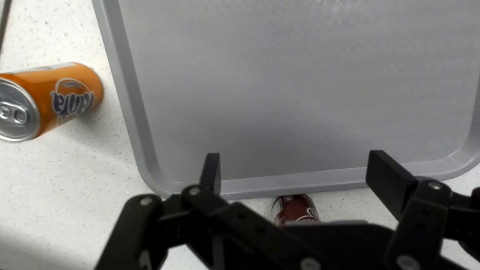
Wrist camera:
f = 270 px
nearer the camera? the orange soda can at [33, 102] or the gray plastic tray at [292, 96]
The orange soda can.

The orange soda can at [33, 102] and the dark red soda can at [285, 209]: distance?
26.6 centimeters.

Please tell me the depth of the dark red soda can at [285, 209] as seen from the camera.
32.2 centimeters.

